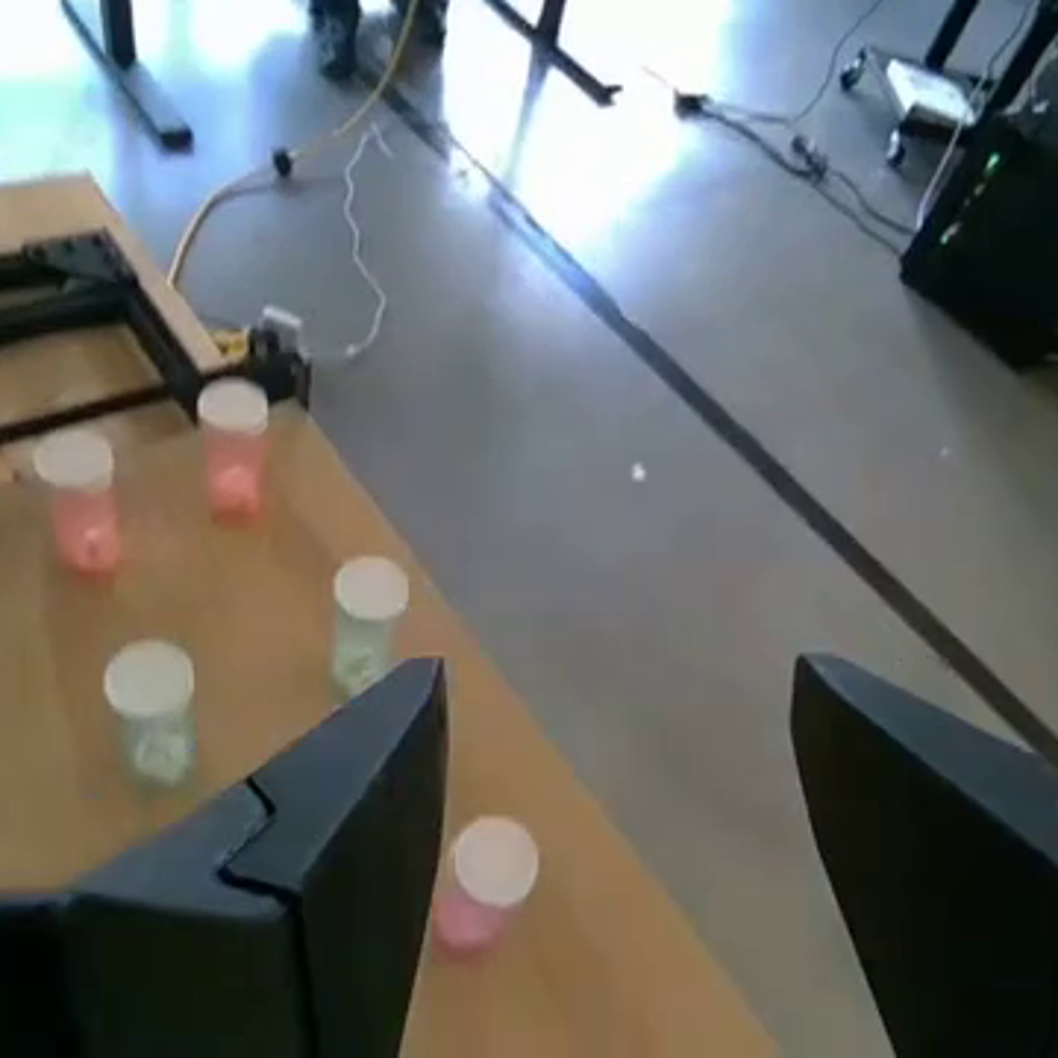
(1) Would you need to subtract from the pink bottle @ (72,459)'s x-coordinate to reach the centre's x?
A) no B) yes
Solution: A
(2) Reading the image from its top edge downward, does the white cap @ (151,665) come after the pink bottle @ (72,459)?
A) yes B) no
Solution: A
